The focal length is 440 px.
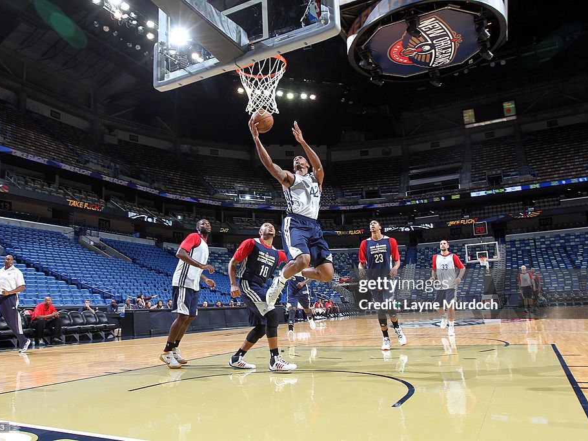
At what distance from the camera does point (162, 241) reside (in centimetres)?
3023

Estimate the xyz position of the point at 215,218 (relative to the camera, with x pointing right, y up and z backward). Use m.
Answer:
(-6.07, 0.15, -33.91)

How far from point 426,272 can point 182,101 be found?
24839mm

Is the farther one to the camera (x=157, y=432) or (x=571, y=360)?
(x=571, y=360)

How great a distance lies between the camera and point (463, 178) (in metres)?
33.5

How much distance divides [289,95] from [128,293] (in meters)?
16.4

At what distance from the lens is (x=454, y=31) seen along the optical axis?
12.6 meters

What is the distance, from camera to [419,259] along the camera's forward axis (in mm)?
32674

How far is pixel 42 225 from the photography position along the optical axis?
75.3 feet

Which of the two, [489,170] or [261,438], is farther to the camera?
[489,170]

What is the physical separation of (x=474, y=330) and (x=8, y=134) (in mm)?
23108

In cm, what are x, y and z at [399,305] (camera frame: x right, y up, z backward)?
(255, -207, -1080)

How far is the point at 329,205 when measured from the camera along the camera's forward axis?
34.8m

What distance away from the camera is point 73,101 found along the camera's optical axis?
28.1 meters

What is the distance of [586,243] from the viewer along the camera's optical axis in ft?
93.1

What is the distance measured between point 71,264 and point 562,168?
100.0 feet

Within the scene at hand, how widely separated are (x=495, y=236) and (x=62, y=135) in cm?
3035

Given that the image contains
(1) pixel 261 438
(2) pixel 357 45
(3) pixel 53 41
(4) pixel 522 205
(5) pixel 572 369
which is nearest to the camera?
(1) pixel 261 438

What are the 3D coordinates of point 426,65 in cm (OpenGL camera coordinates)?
(425, 496, -1425)

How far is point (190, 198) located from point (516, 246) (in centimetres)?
2252

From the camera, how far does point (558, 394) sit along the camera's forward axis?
327 centimetres

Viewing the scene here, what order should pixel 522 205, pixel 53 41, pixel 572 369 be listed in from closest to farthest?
1. pixel 572 369
2. pixel 53 41
3. pixel 522 205
